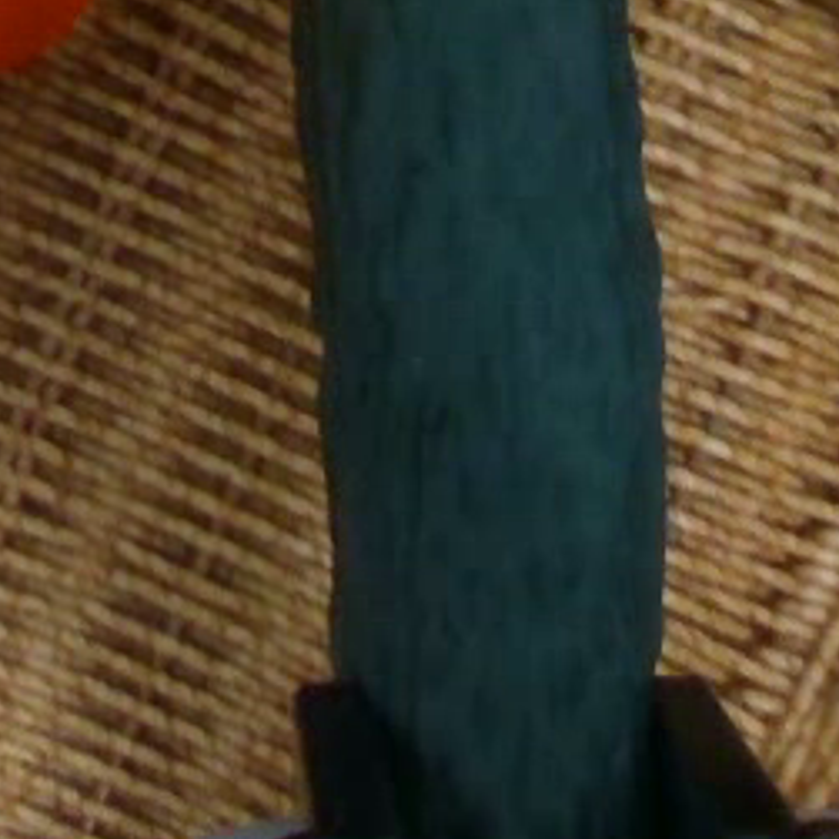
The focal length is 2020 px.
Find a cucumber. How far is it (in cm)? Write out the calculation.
Position in the image: (489, 275)
Edge pixels: (324, 447), (661, 425)
Size in the image = sqrt((661 - 324)^2 + (447 - 425)^2) = 338 px
Actual size ≈ 3.0 cm
Depth = focal length * actual size / size in the image = 2020 * 3.0 / 338 = 17.9 cm
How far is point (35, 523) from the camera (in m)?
0.28
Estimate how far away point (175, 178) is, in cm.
27.6
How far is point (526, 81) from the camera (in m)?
0.18
